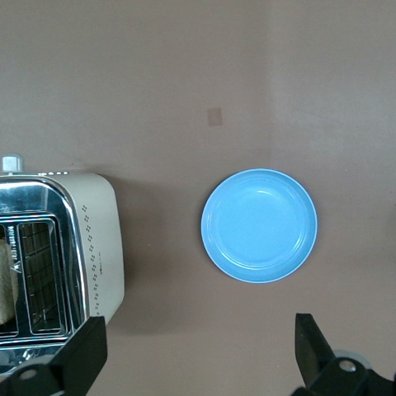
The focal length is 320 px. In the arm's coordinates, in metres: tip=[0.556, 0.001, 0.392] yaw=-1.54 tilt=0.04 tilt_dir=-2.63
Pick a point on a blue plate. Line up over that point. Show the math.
Blue plate: pixel (259, 223)
Where the gripper would land: (212, 209)
Gap right in the image ~ 0.081 m
Gap up in the image ~ -0.029 m
Image right, in the arm's axes = (cos(yaw), sin(yaw)) = (cos(-1.54), sin(-1.54)) = (0.031, -1.000)
Image up, in the arm's axes = (-sin(yaw), cos(yaw)) = (1.000, 0.031)
Move = gap right * image right + gap up * image up = 0.081 * (0.031, -1.000) + (-0.029) * (1.000, 0.031) = (-0.026, -0.082) m
Target = tip + move = (0.556, 0.001) + (-0.026, -0.082) = (0.530, -0.081) m
Length of the move = sqrt((-0.026)**2 + (-0.082)**2) = 0.086 m
Lined up to begin with (within 0.02 m)? 0.086 >= 0.02, so no
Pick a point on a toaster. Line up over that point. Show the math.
Toaster: pixel (101, 247)
Where the gripper would land: (212, 209)
Gap right in the image ~ -0.156 m
Gap up in the image ~ -0.034 m
Image right, in the arm's axes = (cos(yaw), sin(yaw)) = (cos(-1.54), sin(-1.54)) = (0.031, -1.000)
Image up, in the arm's axes = (-sin(yaw), cos(yaw)) = (1.000, 0.031)
Move = gap right * image right + gap up * image up = -0.156 * (0.031, -1.000) + (-0.034) * (1.000, 0.031) = (-0.039, 0.155) m
Target = tip + move = (0.556, 0.001) + (-0.039, 0.155) = (0.517, 0.156) m
Length of the move = sqrt((-0.039)**2 + 0.155**2) = 0.160 m
Lined up to begin with (within 0.02 m)? 0.160 >= 0.02, so no
